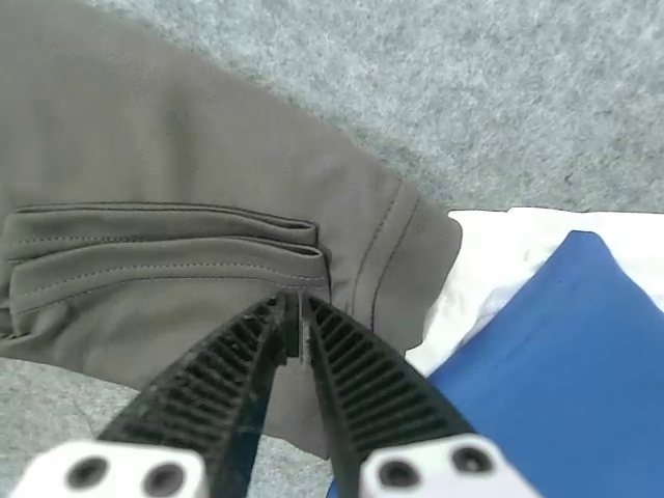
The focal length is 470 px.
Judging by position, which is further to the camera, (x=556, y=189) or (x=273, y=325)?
(x=556, y=189)

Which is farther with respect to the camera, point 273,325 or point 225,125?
point 225,125

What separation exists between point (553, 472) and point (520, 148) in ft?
0.391

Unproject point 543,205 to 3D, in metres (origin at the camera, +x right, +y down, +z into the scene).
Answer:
(0.079, -0.013, 0.172)

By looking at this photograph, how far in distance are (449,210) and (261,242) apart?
7.0 centimetres

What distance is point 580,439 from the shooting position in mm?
170

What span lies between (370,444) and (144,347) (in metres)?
0.122

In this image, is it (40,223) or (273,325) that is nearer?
(273,325)

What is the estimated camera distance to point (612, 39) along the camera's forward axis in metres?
0.150

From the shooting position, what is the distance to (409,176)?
0.554 feet

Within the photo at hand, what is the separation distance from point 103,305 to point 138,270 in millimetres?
18

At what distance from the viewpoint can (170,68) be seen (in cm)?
15.5

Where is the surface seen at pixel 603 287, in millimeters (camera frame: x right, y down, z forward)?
(89, 15, 151)

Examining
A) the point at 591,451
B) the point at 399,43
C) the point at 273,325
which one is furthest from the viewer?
the point at 591,451

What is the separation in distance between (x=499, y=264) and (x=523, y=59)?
0.224ft

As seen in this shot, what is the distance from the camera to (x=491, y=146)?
16.4cm

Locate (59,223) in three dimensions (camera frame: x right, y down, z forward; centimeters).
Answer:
(-9.4, -0.7, 16.7)

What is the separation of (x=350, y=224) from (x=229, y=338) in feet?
0.227

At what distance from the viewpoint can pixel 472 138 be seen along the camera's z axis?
163 mm

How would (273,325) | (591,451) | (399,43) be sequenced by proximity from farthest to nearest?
(591,451)
(399,43)
(273,325)

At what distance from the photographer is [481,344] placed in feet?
0.540

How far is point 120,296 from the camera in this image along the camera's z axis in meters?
0.171

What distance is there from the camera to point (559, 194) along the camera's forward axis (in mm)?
170
